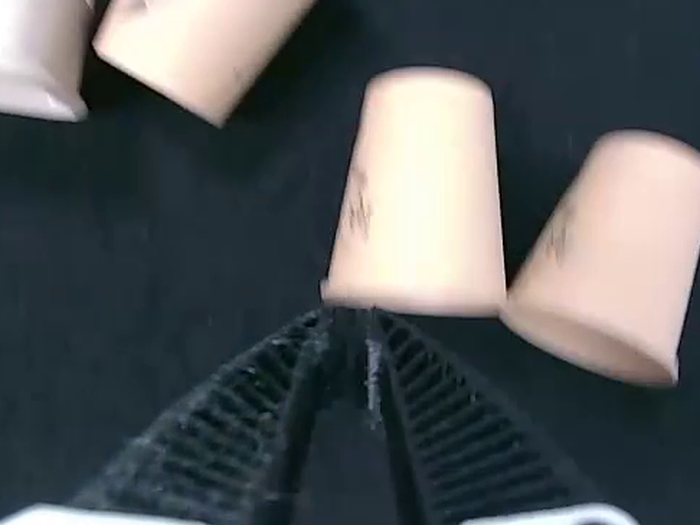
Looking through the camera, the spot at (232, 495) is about 3.5 inches away.
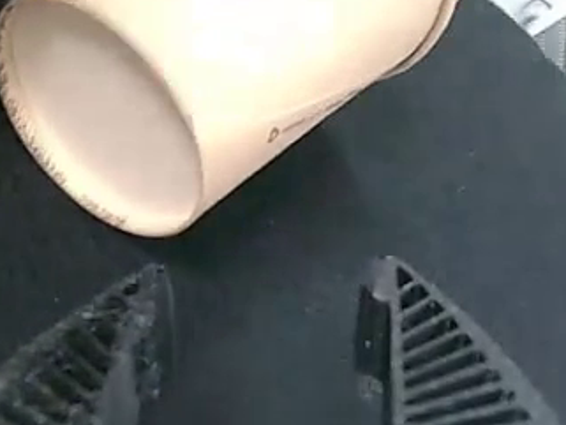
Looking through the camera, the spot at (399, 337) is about 4.5 inches away.
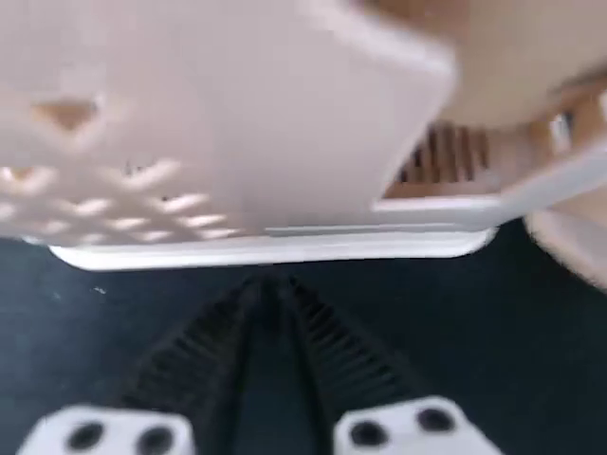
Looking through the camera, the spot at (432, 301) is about 5.6 inches away.
